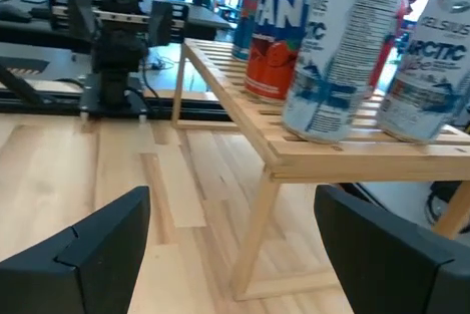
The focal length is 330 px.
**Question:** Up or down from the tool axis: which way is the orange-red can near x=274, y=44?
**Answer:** Move up.

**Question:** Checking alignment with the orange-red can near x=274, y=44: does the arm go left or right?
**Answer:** Pretty sure it's right.

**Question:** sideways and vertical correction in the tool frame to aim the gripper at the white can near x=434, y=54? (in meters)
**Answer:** It's 0.178 meters right and 0.030 meters up.

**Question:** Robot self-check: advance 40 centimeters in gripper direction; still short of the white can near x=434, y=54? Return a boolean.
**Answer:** false

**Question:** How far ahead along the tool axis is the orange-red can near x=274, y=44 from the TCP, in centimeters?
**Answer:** Around 22.1 centimeters forward.

